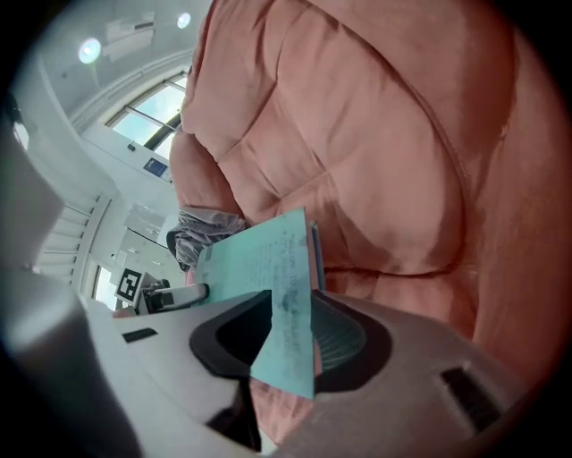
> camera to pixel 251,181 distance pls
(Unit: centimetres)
27.2 cm.
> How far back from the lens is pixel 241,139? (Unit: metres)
0.243 m.
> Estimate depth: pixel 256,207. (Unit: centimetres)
29.4 cm.
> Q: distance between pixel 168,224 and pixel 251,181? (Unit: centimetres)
236.7 cm.
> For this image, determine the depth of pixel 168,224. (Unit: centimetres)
174.8 cm.
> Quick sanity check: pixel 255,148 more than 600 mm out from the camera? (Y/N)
N.
